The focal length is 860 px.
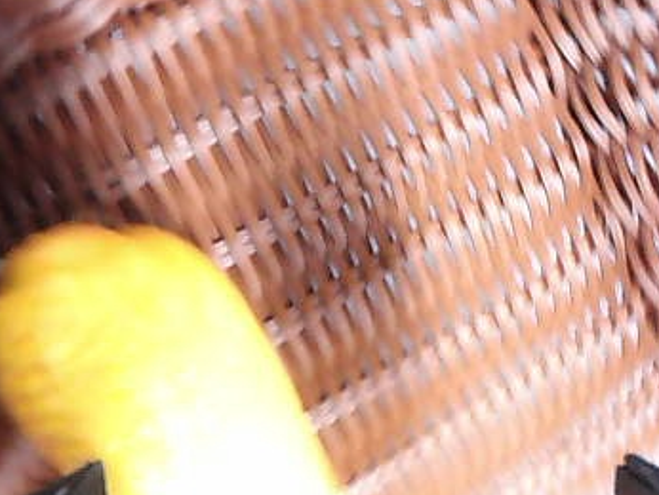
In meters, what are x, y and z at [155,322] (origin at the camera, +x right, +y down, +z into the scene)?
(-0.036, 0.016, 0.178)

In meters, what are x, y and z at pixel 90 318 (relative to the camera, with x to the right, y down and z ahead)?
(-0.048, 0.014, 0.174)

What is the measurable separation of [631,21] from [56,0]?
0.409 feet

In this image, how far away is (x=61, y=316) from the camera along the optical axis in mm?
174

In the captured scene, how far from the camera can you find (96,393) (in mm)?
174

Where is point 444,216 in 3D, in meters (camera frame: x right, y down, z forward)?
(0.027, -0.007, 0.204)

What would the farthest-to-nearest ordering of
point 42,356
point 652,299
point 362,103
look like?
point 652,299
point 362,103
point 42,356

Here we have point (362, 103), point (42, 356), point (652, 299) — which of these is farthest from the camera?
point (652, 299)

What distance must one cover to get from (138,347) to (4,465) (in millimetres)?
51

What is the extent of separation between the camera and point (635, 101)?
20.0 cm

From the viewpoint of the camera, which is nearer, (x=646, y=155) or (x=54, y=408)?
(x=54, y=408)

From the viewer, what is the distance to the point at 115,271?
0.585ft

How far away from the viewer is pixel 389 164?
19.8 centimetres

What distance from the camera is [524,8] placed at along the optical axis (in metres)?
0.205

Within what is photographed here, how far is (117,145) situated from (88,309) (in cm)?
3.8

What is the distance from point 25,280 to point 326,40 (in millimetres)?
81

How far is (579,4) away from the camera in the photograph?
0.197m

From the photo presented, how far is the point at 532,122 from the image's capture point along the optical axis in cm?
20.8

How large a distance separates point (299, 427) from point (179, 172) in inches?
2.52

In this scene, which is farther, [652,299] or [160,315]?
[652,299]

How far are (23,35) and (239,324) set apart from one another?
0.077 metres

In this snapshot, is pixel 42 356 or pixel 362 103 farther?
pixel 362 103

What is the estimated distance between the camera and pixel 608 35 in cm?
19.7
